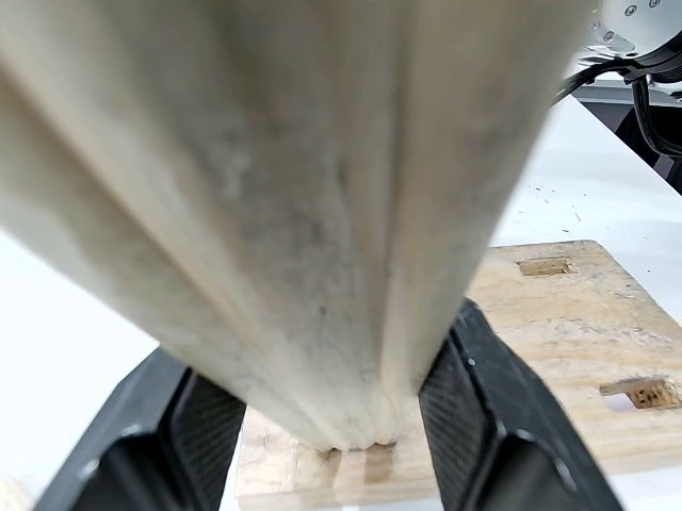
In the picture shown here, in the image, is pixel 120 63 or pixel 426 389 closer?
pixel 120 63

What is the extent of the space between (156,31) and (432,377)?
6.9 centimetres

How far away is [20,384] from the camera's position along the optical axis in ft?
0.63

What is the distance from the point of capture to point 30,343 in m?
0.22

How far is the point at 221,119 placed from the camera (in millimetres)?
35

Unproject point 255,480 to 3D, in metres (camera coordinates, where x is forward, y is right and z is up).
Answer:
(0.110, -0.030, -0.071)

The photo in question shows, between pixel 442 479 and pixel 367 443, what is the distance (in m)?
0.05

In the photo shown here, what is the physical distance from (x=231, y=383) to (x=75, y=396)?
0.19 metres

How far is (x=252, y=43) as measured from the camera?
31 millimetres

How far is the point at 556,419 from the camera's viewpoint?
0.186ft

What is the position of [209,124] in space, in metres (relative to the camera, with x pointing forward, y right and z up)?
(0.035, -0.015, 0.016)

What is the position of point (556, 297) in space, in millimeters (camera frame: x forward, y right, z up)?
(197, 130, -15)

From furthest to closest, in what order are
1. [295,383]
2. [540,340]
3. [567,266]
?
1. [567,266]
2. [540,340]
3. [295,383]

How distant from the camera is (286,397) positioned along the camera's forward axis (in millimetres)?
70

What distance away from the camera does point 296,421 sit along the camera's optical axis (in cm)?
8.1

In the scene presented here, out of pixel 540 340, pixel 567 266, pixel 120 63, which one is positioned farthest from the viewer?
pixel 567 266

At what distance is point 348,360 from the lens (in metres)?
0.06

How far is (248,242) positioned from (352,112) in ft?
0.07

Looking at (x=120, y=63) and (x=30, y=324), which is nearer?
(x=120, y=63)

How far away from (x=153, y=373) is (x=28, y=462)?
6.94 inches

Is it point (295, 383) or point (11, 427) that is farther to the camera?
point (11, 427)

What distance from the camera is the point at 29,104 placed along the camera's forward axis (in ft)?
0.11

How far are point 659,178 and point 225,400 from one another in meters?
0.49
